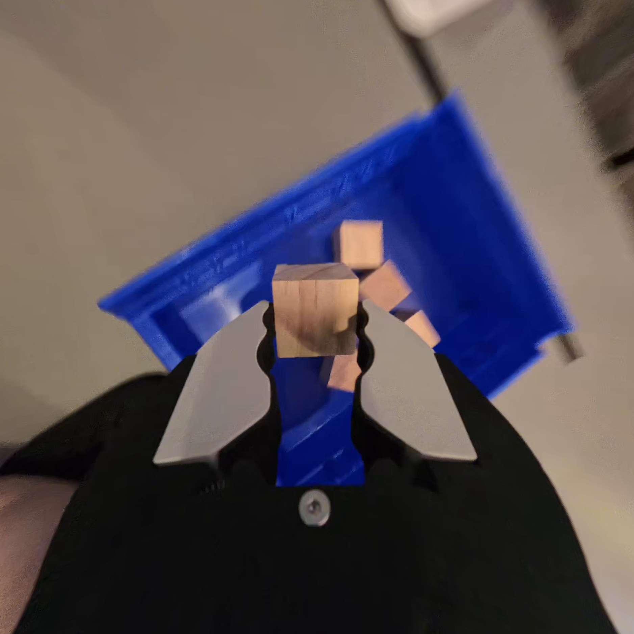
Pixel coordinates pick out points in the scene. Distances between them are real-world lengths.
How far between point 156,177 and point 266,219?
0.477 ft

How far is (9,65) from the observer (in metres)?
0.23

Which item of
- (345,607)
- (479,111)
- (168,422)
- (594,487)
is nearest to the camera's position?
(345,607)

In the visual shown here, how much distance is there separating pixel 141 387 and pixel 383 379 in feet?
0.81

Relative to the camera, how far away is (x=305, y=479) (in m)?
0.24

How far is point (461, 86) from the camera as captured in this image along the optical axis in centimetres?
30.7

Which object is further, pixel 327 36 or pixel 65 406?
pixel 327 36

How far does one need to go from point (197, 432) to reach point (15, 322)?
29.2 cm

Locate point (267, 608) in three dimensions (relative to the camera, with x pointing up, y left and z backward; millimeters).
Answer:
(-42, 7, -39)

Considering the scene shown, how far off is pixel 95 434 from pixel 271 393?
25.5 centimetres

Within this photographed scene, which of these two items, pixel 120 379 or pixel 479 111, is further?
pixel 479 111

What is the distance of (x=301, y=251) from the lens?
28.0 cm

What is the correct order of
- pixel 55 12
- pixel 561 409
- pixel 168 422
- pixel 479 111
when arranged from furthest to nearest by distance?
pixel 561 409 > pixel 479 111 > pixel 55 12 > pixel 168 422

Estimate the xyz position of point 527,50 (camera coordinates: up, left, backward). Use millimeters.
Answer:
(315, -248, -321)

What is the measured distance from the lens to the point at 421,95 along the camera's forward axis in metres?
0.30

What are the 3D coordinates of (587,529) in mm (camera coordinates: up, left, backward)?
(-327, -415, -413)

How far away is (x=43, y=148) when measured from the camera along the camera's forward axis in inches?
9.27

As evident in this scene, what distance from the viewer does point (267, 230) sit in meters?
0.21

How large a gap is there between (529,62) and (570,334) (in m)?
0.34

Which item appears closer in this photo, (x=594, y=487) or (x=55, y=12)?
(x=55, y=12)

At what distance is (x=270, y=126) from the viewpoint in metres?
0.27

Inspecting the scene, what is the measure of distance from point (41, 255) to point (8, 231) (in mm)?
30

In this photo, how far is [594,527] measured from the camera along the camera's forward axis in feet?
1.36
